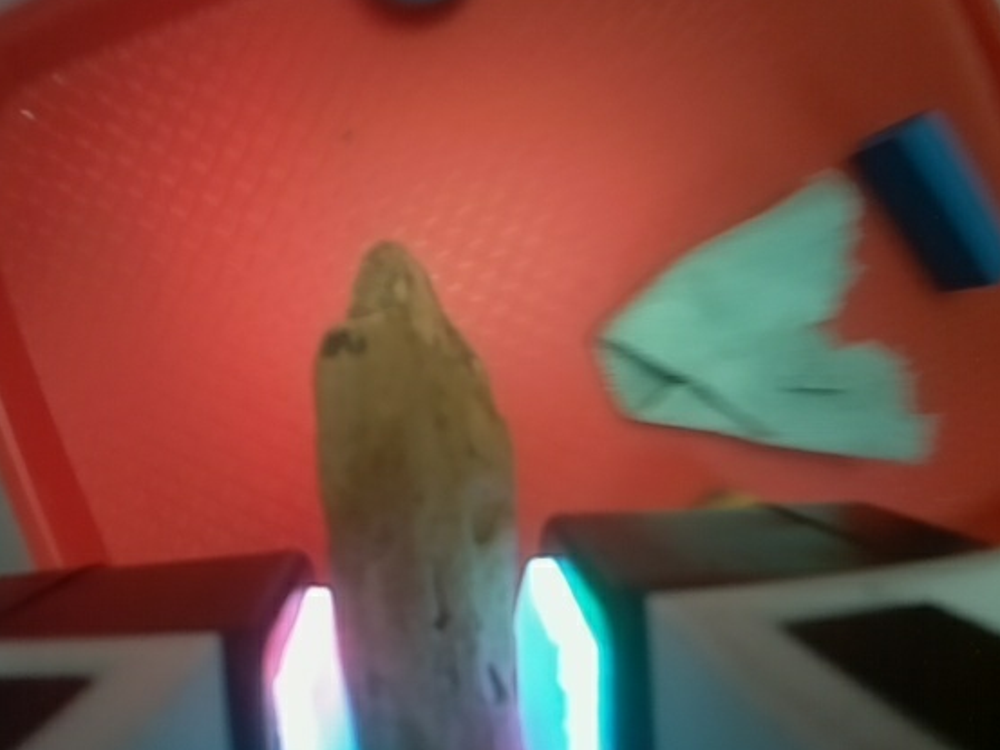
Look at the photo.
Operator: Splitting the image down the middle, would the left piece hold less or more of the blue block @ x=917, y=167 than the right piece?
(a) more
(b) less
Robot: b
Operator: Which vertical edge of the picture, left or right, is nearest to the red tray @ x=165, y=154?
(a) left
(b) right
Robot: a
